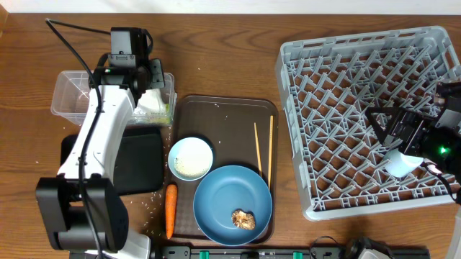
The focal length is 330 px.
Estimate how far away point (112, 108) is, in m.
0.52
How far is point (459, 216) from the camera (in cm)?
41.2
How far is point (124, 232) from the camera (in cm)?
49.5
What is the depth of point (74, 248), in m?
0.46
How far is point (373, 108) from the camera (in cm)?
57.4
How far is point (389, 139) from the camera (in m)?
0.53
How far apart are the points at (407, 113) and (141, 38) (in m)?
0.49
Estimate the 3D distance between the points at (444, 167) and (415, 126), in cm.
7.2
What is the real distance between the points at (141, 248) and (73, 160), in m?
0.28
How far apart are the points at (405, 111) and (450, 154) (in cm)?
8.7
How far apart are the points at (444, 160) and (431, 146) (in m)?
0.03
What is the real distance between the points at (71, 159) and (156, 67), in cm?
33.6
